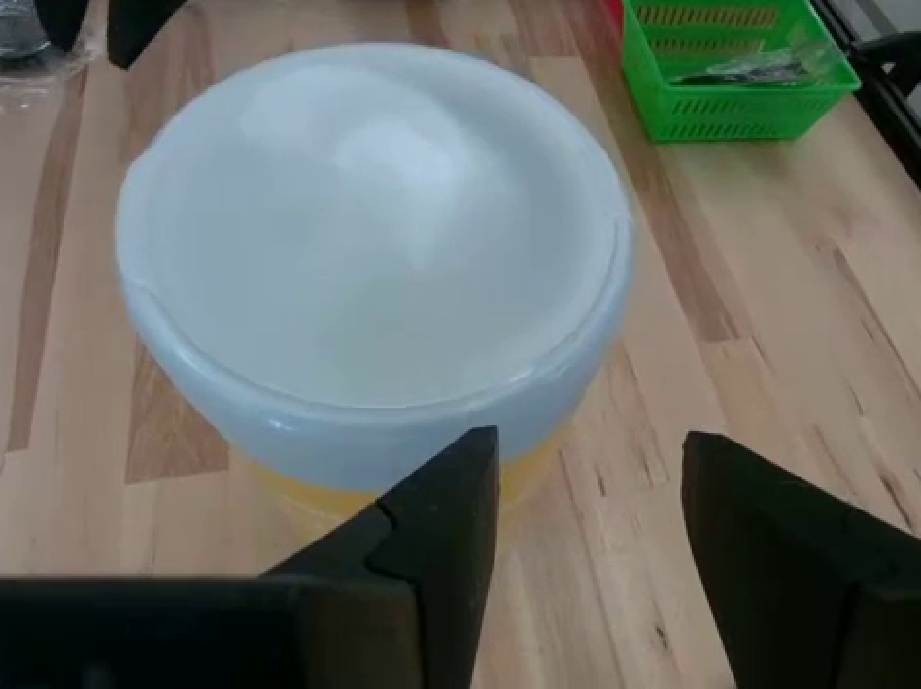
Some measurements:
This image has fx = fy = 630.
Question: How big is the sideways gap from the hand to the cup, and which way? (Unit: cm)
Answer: left 4.2

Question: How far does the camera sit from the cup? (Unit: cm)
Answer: 12.8

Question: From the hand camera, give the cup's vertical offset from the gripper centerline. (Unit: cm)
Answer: up 3.1

